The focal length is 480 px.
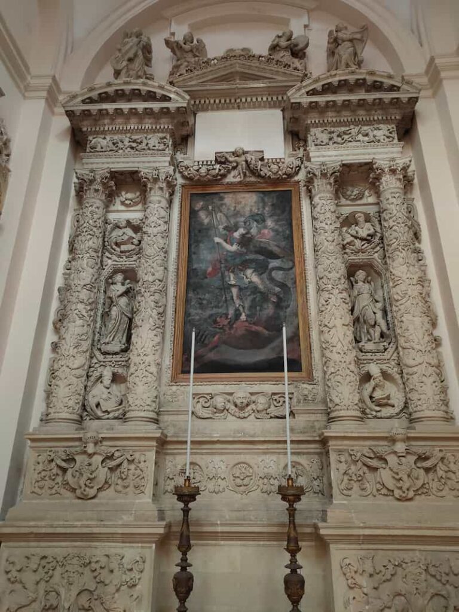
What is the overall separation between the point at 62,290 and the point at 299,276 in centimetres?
345

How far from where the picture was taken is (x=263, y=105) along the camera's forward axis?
8242 millimetres

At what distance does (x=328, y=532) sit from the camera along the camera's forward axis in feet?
16.4

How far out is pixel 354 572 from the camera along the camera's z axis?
15.9 ft

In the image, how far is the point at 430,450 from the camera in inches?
214

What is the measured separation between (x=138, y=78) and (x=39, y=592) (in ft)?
24.7

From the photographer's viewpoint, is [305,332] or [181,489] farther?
[305,332]

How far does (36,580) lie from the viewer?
16.5 feet

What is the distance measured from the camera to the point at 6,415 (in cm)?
605

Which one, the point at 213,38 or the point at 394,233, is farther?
the point at 213,38

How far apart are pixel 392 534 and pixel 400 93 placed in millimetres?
6171

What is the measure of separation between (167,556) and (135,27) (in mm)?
9141

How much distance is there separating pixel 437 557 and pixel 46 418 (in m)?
4.73

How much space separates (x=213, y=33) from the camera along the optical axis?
945cm

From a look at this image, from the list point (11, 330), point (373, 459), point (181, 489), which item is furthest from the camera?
point (11, 330)

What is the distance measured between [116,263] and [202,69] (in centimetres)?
381

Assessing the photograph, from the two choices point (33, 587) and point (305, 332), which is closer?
point (33, 587)

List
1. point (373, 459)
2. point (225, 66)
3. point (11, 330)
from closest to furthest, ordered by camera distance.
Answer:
1. point (373, 459)
2. point (11, 330)
3. point (225, 66)

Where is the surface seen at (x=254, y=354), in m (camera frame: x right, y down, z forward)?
(0.34, 0.65, 6.54)

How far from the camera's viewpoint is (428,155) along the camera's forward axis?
24.0ft

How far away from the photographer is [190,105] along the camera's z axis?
786cm

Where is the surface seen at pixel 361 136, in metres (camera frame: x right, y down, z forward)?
(2.07, -2.65, 7.53)

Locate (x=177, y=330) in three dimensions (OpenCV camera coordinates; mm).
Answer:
(-734, 352, 6832)
